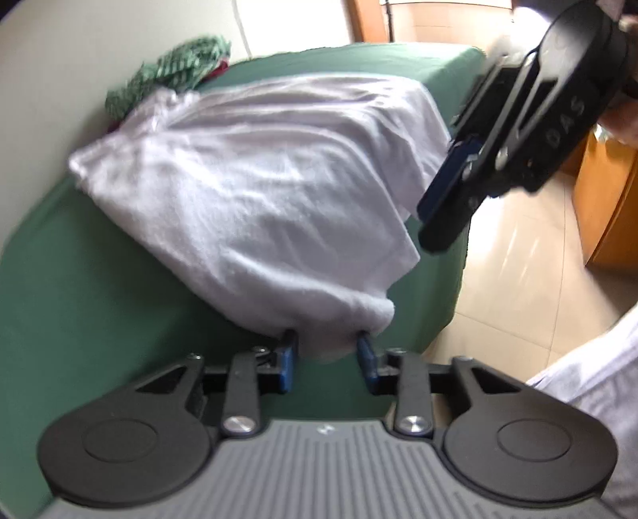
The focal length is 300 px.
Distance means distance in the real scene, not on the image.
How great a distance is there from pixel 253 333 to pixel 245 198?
0.06m

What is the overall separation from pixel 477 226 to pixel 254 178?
1.13m

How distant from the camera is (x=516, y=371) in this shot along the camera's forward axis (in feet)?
2.22

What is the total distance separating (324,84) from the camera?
0.24 meters

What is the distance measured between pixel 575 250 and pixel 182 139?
130.0cm

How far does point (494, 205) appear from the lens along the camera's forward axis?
112.6cm

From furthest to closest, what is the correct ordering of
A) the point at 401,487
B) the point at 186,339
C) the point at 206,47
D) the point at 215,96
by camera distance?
1. the point at 206,47
2. the point at 215,96
3. the point at 186,339
4. the point at 401,487

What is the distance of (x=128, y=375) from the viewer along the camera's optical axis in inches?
3.70

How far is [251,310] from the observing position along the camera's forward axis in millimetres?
118

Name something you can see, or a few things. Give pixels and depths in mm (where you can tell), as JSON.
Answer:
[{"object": "wooden cabinet", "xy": [610, 216]}, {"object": "tiled floor", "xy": [518, 260], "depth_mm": 920}, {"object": "green-covered table", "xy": [80, 288], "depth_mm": 144}, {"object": "white garment", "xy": [255, 184], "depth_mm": 142}, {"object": "green patterned cloth", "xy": [172, 72], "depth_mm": 500}]

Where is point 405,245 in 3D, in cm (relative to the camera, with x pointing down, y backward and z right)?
(-1.2, -17.1, 4.7)

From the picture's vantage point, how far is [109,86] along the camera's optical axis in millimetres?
529

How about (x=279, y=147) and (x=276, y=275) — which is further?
(x=279, y=147)

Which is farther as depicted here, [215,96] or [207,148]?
[215,96]

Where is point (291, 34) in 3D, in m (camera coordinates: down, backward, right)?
(-0.957, -0.944, -0.144)

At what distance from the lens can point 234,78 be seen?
0.46 meters

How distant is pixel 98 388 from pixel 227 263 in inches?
3.31

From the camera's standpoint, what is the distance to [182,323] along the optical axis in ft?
0.36
